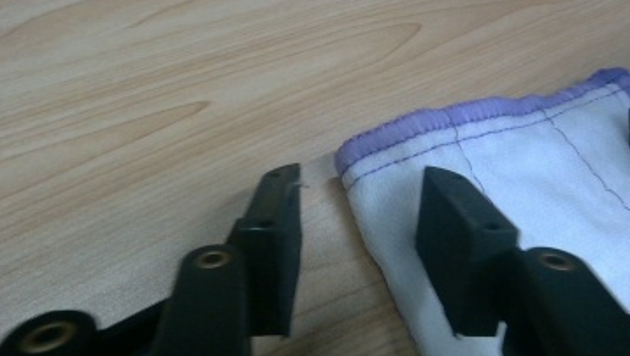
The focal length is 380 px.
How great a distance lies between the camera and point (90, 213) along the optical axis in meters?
0.106

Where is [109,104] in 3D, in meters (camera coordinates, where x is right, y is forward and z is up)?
(-0.067, 0.126, 0.024)

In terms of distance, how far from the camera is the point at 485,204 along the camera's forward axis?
0.075 metres

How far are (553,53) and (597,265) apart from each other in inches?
4.46

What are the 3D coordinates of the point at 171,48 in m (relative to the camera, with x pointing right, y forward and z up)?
(-0.053, 0.142, 0.048)

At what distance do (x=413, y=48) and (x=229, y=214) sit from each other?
0.338 feet

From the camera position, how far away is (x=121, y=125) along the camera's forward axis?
4.81 inches

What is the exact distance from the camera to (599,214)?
0.332 feet

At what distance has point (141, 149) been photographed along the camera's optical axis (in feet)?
0.388

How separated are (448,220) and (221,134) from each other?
78 millimetres

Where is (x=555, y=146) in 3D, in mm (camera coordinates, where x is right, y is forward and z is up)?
(76, 117, 10)

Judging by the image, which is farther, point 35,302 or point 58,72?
point 58,72

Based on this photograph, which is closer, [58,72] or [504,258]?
[504,258]

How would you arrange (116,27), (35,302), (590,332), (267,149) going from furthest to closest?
(116,27) > (267,149) > (35,302) > (590,332)

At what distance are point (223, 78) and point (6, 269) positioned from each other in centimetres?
8.4

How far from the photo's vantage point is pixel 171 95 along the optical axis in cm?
13.1

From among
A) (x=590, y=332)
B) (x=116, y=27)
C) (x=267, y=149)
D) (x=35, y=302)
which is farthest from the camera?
(x=116, y=27)

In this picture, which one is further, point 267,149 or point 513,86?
point 513,86

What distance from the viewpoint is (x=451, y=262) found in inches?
2.96

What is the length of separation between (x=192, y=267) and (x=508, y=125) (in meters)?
0.102

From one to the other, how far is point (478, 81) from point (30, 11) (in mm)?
172

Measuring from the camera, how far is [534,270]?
62 millimetres

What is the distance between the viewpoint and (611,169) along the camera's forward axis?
114 millimetres
